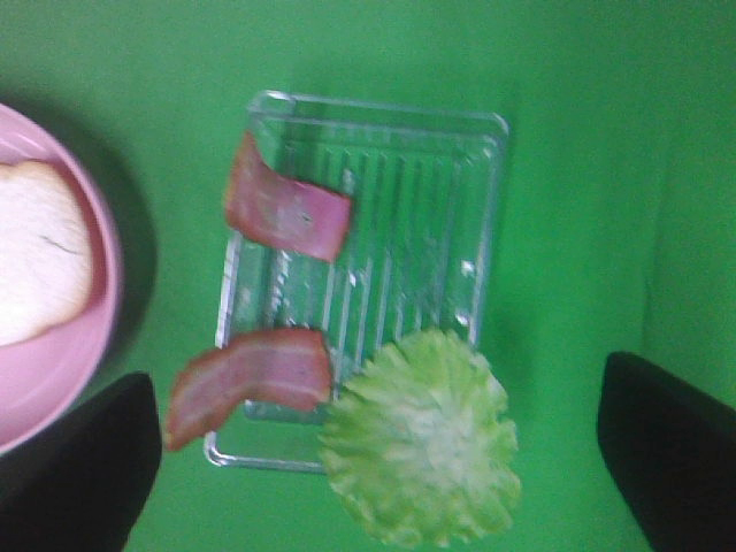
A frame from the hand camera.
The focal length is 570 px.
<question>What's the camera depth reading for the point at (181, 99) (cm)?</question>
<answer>I'd say 34.0 cm.</answer>
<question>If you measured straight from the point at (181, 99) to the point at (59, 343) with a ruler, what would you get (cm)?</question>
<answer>The distance is about 15.8 cm.</answer>
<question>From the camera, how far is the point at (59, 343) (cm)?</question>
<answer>It's about 33.5 cm away.</answer>
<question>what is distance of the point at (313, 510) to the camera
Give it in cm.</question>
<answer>34.8 cm.</answer>
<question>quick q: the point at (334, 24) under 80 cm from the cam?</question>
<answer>yep</answer>
